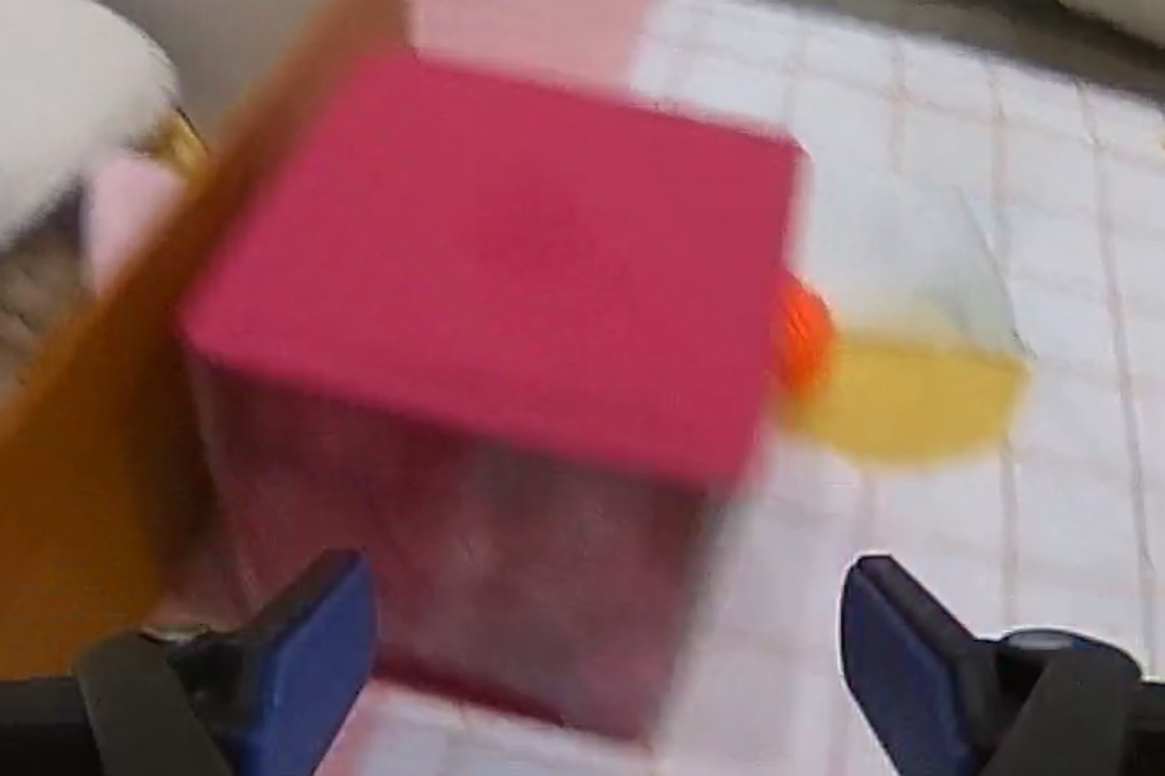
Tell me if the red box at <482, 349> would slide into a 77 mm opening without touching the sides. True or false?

false

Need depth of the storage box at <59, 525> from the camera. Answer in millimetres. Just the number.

243

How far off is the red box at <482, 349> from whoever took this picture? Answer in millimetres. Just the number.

243

